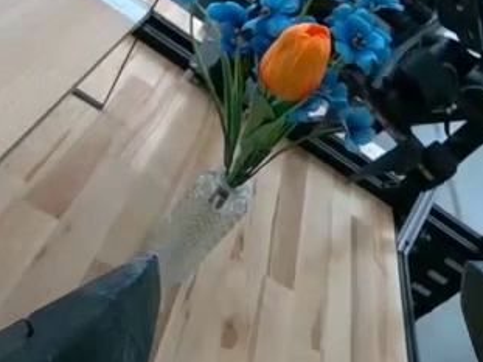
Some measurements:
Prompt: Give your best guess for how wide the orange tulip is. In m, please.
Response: 0.033

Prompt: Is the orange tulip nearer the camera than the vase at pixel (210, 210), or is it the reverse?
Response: orange tulip

